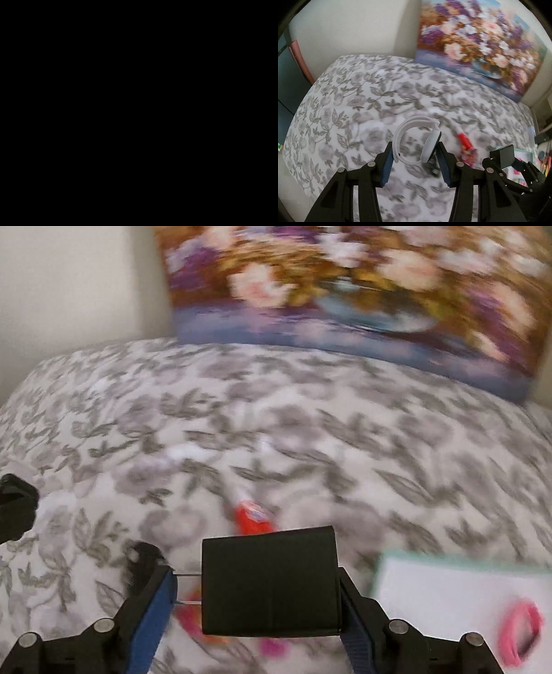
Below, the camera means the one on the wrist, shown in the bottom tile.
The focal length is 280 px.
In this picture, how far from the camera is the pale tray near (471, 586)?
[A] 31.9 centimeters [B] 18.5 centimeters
B

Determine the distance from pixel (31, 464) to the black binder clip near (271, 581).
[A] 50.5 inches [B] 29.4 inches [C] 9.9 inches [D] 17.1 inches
D

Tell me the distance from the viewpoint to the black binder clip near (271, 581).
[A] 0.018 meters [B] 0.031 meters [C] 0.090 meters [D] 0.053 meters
C

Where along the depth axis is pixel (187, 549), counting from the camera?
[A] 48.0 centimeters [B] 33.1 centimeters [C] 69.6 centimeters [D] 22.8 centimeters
D

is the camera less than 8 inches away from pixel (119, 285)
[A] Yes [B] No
B

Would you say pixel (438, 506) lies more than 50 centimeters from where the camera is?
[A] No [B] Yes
A

